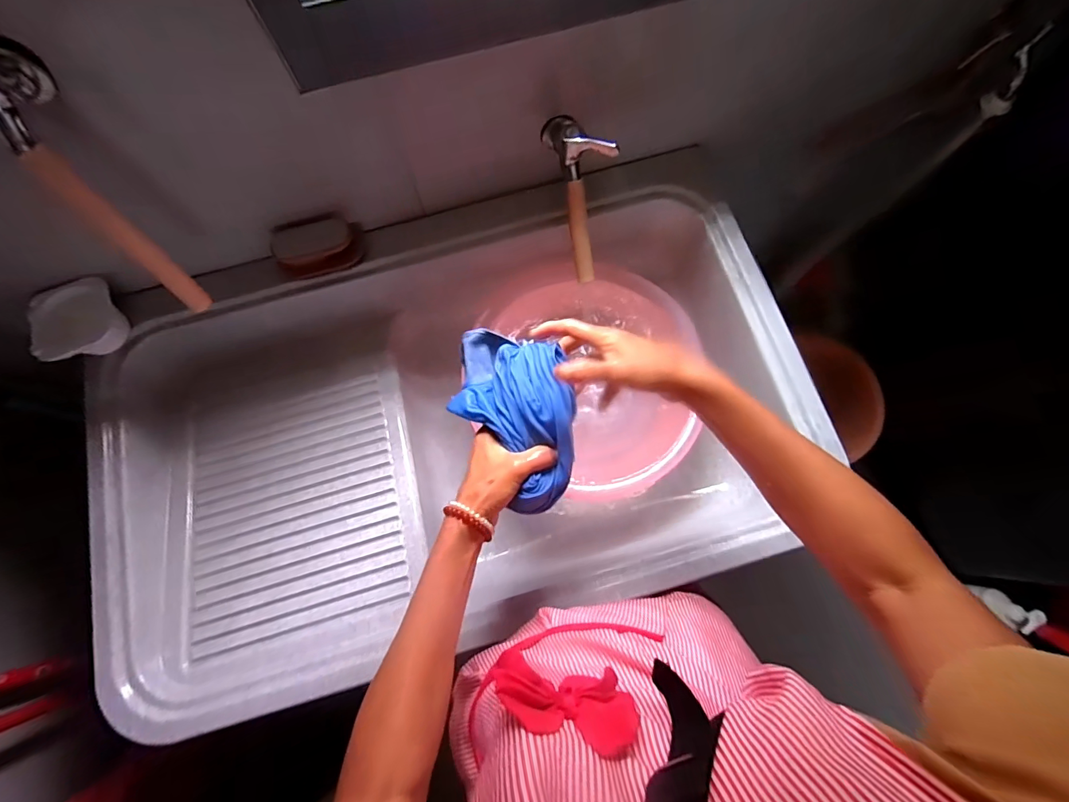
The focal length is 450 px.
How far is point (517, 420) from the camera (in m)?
0.39
